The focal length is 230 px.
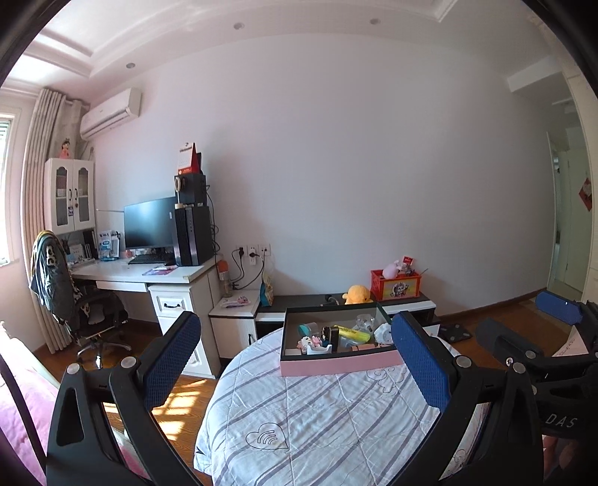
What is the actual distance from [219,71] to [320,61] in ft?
2.761

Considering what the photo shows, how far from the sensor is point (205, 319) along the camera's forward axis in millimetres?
1297

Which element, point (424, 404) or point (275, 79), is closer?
point (424, 404)

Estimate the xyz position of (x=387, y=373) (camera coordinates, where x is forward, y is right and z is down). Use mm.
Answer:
(415, 202, 276)

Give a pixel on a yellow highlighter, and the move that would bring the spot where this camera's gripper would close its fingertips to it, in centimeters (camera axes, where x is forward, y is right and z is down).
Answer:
(353, 333), offset (38.5, 14.3, 17.5)

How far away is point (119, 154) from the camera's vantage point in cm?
158.8

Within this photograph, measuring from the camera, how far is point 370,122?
1479 millimetres

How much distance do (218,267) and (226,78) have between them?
1.514 m

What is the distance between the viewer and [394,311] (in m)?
1.316

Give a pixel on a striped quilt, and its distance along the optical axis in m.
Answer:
(318, 419), 0.317 m

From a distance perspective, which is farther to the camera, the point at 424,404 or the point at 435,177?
the point at 435,177

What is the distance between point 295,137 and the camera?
4.992 feet

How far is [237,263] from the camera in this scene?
166.5 cm

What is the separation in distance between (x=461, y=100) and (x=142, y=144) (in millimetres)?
2929

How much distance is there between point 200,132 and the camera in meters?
1.532

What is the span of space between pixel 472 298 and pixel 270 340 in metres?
2.082

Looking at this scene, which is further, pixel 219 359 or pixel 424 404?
pixel 219 359

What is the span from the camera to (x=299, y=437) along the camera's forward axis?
0.276 m

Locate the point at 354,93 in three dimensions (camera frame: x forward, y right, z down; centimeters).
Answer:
(144.3, 46.5, -117.6)
